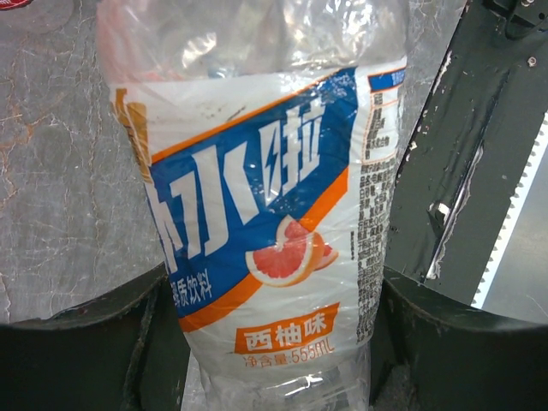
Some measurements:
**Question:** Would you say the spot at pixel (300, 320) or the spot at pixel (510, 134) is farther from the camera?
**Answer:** the spot at pixel (510, 134)

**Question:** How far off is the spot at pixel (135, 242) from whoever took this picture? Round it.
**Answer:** 0.28 m

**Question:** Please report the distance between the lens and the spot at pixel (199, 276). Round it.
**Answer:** 0.07 m

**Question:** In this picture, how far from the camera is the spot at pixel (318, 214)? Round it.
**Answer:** 0.07 m

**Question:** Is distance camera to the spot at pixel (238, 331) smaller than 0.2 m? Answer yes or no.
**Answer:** yes

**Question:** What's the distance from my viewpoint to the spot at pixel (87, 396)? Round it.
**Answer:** 0.06 m

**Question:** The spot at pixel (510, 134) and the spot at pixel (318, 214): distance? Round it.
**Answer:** 0.33 m

